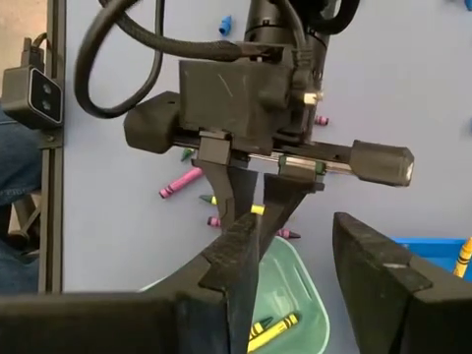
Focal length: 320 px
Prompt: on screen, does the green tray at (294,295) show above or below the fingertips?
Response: below

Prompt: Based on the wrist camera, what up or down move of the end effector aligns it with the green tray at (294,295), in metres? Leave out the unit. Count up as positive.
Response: -0.157

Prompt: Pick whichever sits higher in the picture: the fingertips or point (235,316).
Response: the fingertips

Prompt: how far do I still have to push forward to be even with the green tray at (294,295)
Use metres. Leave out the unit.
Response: 0.147

